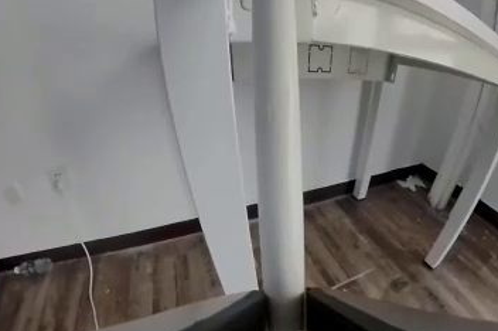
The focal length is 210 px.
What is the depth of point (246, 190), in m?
0.87
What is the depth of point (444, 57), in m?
0.20
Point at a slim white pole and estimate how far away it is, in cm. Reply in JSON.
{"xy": [272, 222], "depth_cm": 9.6}
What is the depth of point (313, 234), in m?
0.90
